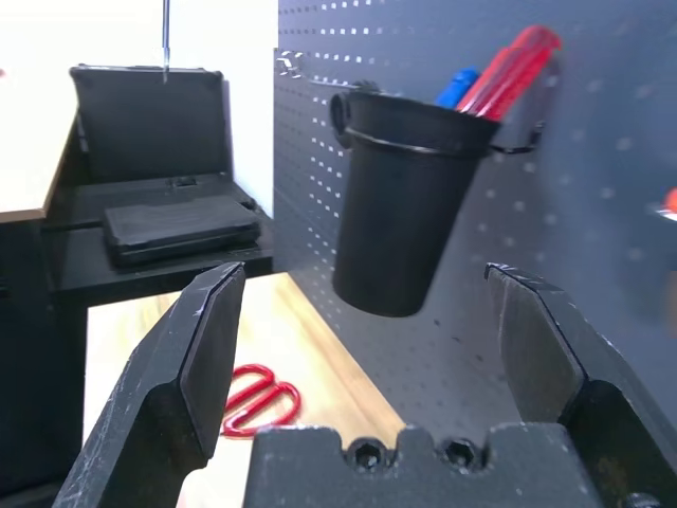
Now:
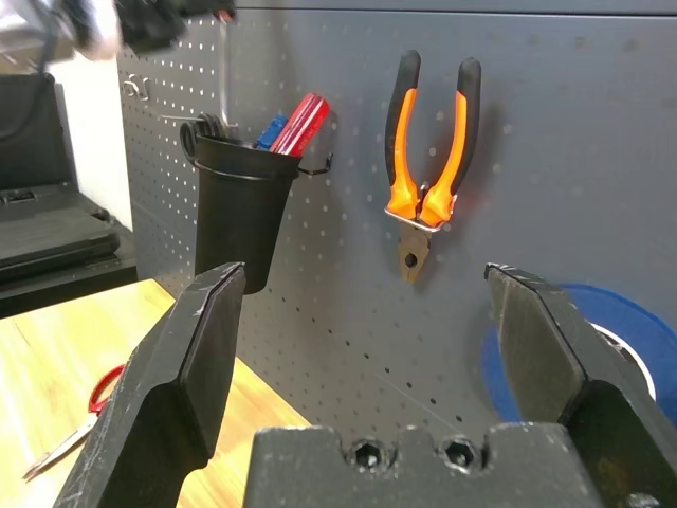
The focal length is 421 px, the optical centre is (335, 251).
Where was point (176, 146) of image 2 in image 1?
[323, 126]
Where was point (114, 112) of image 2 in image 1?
[270, 103]
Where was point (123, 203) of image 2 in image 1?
[267, 192]
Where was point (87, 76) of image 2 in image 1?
[249, 66]
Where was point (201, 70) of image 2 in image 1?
[366, 31]
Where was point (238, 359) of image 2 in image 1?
[368, 381]
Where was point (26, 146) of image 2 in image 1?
[195, 137]
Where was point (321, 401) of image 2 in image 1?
hidden
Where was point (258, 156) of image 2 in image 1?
[437, 116]
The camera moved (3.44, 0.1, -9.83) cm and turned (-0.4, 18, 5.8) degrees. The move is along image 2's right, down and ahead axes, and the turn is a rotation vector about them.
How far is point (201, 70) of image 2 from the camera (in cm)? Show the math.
Match in image 1: (366, 31)
Lens distortion: small
With the camera's turn undone = (366, 31) rotated by (0.4, -18, -5.8) degrees = (208, 24)
Disparity in y = 24 − 70 = -46 px
Pixels from centre = 24 − 251 = -227 px
Depth = (focal length × move down − pixels from centre × move ahead) / disparity = (421 × 0.1 − (-227) × (-9.83)) / (-46) = (42.1 − 2231.41) / (-46) = -2189.31 / (-46) = 47.6 cm
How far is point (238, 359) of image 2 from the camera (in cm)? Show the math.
Match in image 1: (368, 381)
Lens distortion: small
With the camera's turn undone = (368, 381) rotated by (0.4, -18, -5.8) degrees = (247, 383)
Disparity in y = 383 − 359 = 24 px
Pixels from centre = 383 − 251 = 132 px
Depth = (focal length × move down − pixels from centre × move ahead) / disparity = (421 × 0.1 − 132 × (-9.83)) / 24 = (42.1 − (-1297.56)) / 24 = 1339.66 / 24 = 55.8 cm
